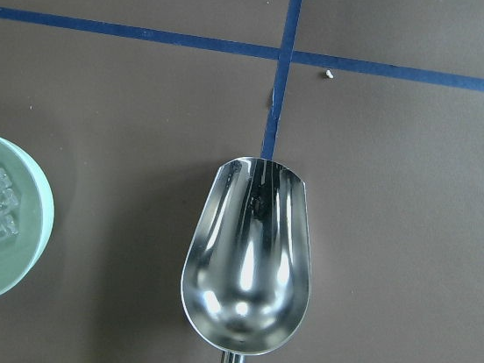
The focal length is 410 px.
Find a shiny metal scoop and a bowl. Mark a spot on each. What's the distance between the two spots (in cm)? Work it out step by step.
Shiny metal scoop: at (248, 266), depth ~ 31.9 cm
Bowl: at (32, 205), depth ~ 36.0 cm
Gap across the image ~ 19.3 cm
Depth gap = 36.0 - 31.9 = 4.1 cm
Straight-line distance = sqrt(gap across the image**2 + depth gap**2) = sqrt(19.3**2 + 4.1**2) = 19.7 cm
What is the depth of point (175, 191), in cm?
35.3
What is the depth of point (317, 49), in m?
0.341
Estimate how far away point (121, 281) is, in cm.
35.8
